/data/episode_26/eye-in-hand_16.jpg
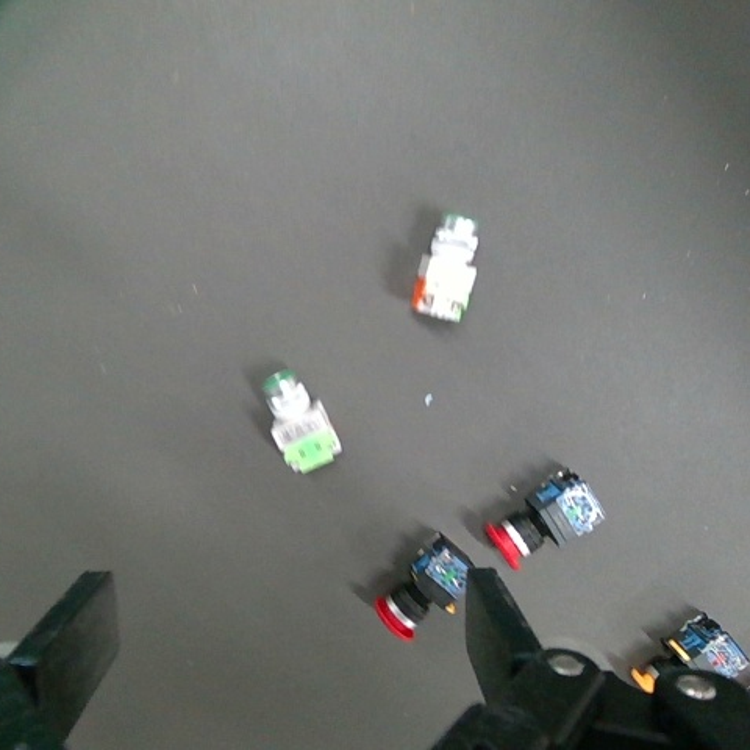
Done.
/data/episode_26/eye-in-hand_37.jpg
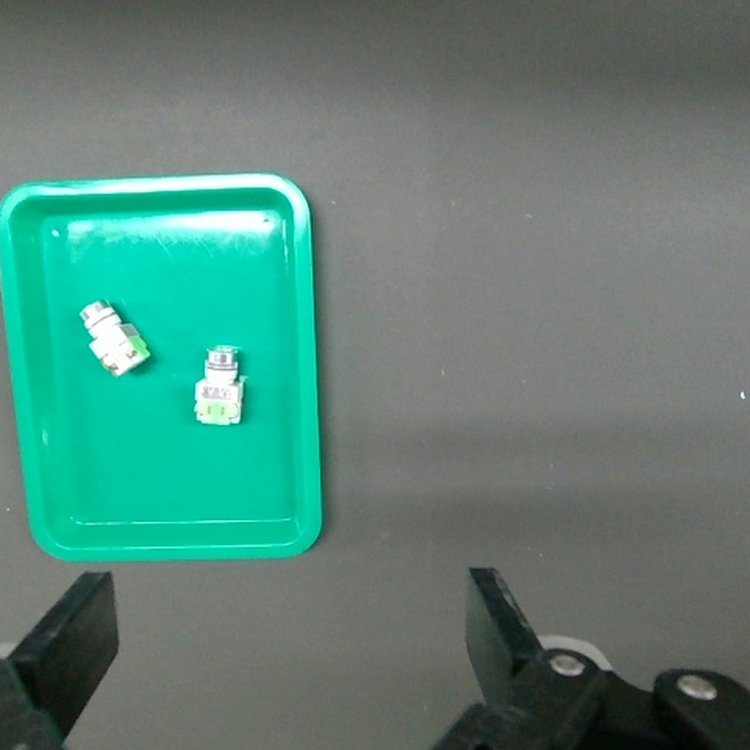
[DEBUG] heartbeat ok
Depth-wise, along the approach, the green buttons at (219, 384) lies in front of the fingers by 36 centimetres.
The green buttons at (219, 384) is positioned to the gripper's left.
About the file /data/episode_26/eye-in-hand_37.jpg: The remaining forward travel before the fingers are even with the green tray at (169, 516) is 39 centimetres.
